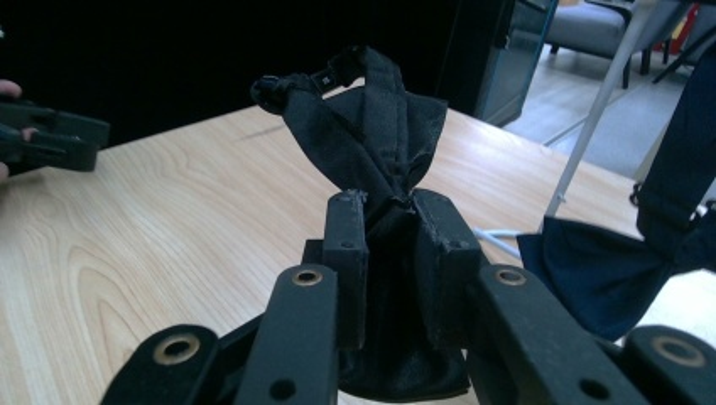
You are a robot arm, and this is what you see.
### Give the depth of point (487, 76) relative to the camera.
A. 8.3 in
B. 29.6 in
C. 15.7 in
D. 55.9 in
D.

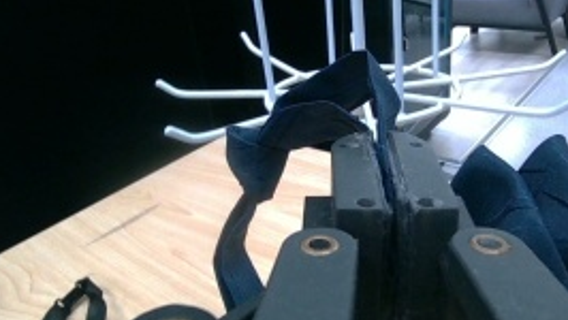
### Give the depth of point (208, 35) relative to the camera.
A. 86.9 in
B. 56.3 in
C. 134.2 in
B.

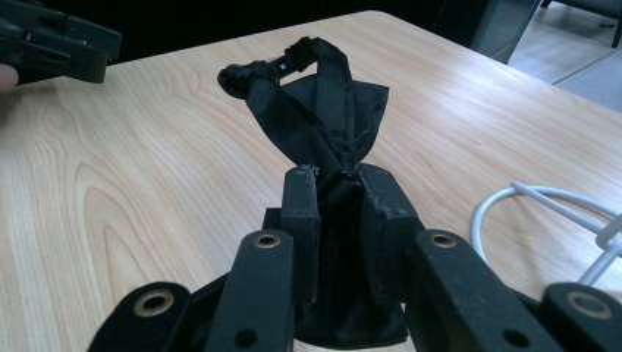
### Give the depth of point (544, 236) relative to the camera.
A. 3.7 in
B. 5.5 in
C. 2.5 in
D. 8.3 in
D.

